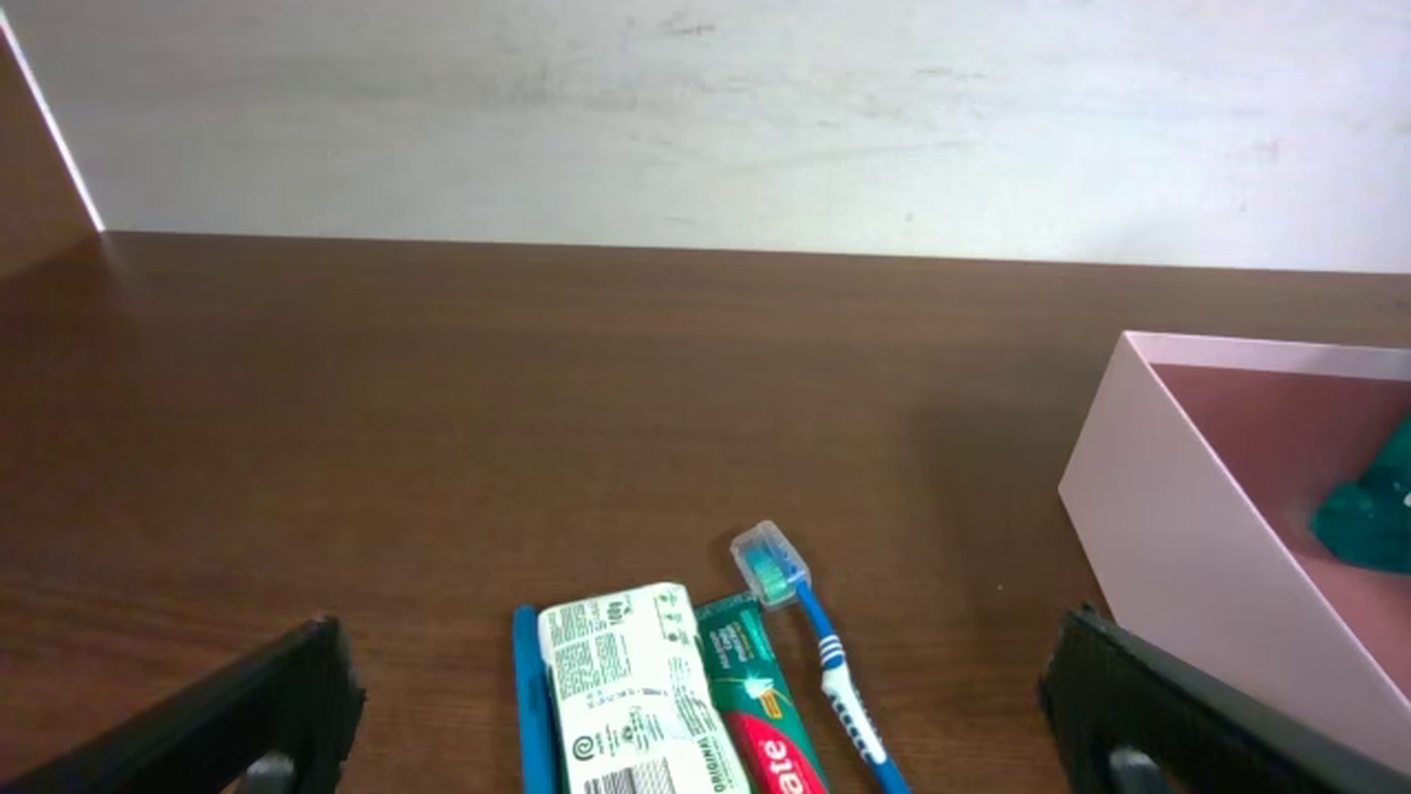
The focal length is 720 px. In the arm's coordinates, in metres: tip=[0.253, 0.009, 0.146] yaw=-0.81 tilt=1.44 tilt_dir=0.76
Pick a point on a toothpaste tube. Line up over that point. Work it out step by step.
Toothpaste tube: at (752, 695)
Spot straight below the gripper: below the image
Gap right in the image ≈ 0.020 m
Gap up in the image ≈ 0.089 m
Image right, in the arm's axes = (cos(yaw), sin(yaw)) = (cos(-0.81), sin(-0.81)) = (0.689, -0.724)
Image up, in the arm's axes = (-sin(yaw), cos(yaw)) = (0.724, 0.689)
Move = gap right × image right + gap up × image up = 0.020 × (0.689, -0.724) + 0.089 × (0.724, 0.689) = (0.078, 0.047) m
Target = tip + move = (0.253, 0.009) + (0.078, 0.047) = (0.331, 0.056) m
Length of the move = √(0.078² + 0.047²) = 0.091 m
Lined up before the move (within 0.02 m)? 0.091 ≥ 0.02, so no
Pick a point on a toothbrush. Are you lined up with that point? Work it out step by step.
Toothbrush: at (766, 559)
Spot straight below the gripper: below the image
Gap right in the image ≈ 0.029 m
Gap up in the image ≈ 0.158 m
Image right, in the arm's axes = (cos(yaw), sin(yaw)) = (cos(-0.81), sin(-0.81)) = (0.689, -0.724)
Image up, in the arm's axes = (-sin(yaw), cos(yaw)) = (0.724, 0.689)
Move = gap right × image right + gap up × image up = 0.029 × (0.689, -0.724) + 0.158 × (0.724, 0.689) = (0.134, 0.088) m
Target = tip + move = (0.253, 0.009) + (0.134, 0.088) = (0.387, 0.097) m
Length of the move = √(0.134² + 0.088²) = 0.160 m
Lined up (within 0.02 m)? 0.160 ≥ 0.02, so no
